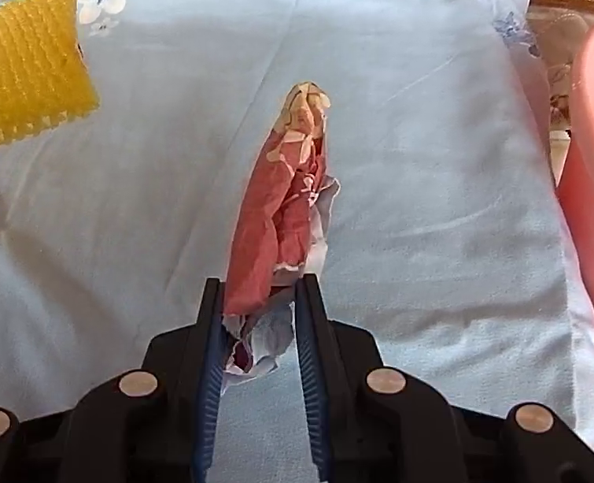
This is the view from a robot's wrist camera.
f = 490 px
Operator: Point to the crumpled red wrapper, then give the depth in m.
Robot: 283,220, 0.122 m
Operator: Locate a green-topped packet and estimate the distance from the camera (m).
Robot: The camera can't see the green-topped packet from here.
